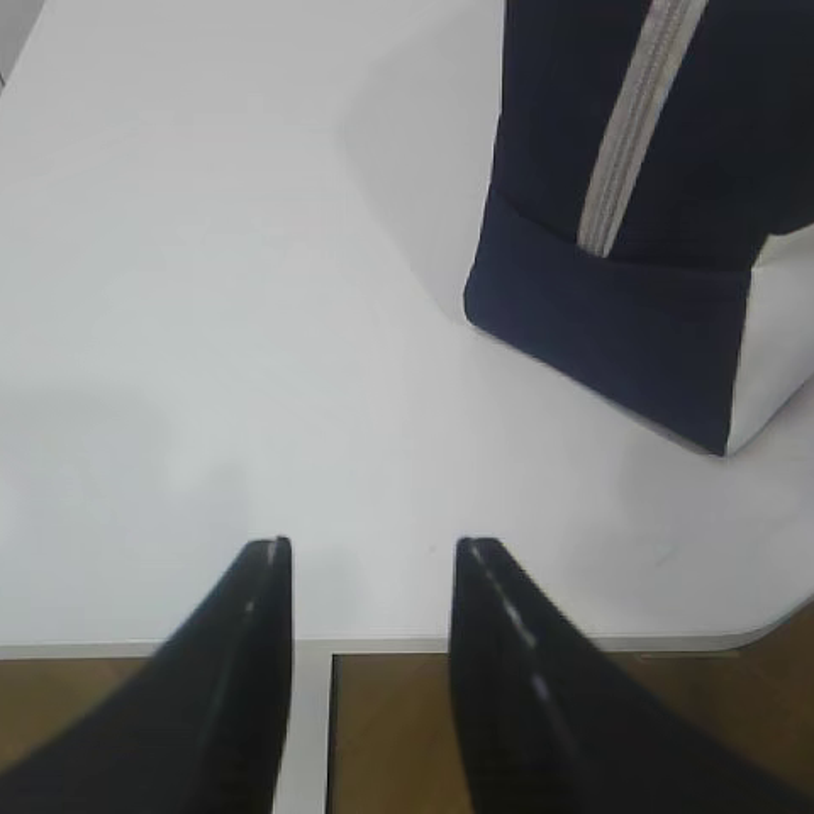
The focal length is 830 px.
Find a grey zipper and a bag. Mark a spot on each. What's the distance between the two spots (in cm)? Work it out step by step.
Grey zipper: pixel (655, 75), depth ≈ 22.4 cm
Bag: pixel (689, 236), depth ≈ 25.7 cm
Gap in the image plane ≈ 4.3 cm
Depth gap = 25.7 - 22.4 = 3.3 cm
Total distance = √(gap in the image plane² + depth gap²) = √(4.3² + 3.3²) = 5.4 cm
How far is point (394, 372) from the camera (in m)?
0.363
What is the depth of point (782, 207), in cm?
24.5
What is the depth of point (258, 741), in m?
0.092
